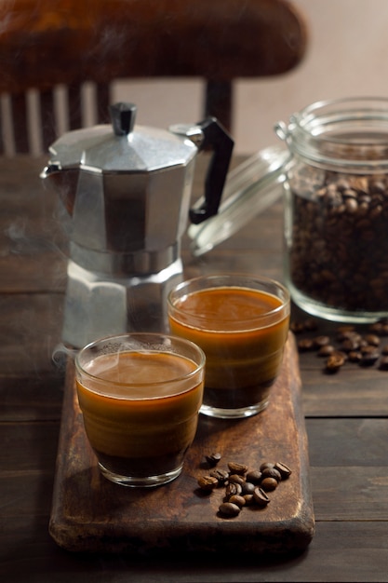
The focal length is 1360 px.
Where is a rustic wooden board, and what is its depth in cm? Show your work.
Location: (181, 499)
Edge pixels: (51, 512), (308, 464)
Apparent size = √((308 − 51)² + (512 − 464)²) = 261 px
True size ≈ 14.2 cm
Distance from the camera = focal length × true size ÷ apparent size = 1360 × 14.2 ÷ 261 = 74.0 cm
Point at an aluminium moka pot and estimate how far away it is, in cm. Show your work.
Location: (129, 217)
Edge pixels: (92, 340), (153, 129)
Apparent size = √((153 − 92)² + (340 − 129)²) = 220 px
True size ≈ 14.2 cm
Distance from the camera = focal length × true size ÷ apparent size = 1360 × 14.2 ÷ 220 = 87.8 cm
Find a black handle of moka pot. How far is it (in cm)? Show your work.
Location: (214, 168)
Edge pixels: (205, 220), (219, 122)
Apparent size = √((219 − 205)² + (220 − 122)²) = 99 px
True size ≈ 6.9 cm
Distance from the camera = focal length × true size ÷ apparent size = 1360 × 6.9 ÷ 99 = 94.8 cm
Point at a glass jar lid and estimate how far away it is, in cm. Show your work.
Location: (242, 197)
Edge pixels: (193, 253), (286, 150)
Apparent size = √((286 − 193)² + (253 − 150)²) = 139 px
True size ≈ 10.6 cm
Distance from the camera = focal length × true size ÷ apparent size = 1360 × 10.6 ÷ 139 = 103.7 cm
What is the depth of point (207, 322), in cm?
81.2
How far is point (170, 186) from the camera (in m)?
0.875
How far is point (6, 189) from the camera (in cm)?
115.8
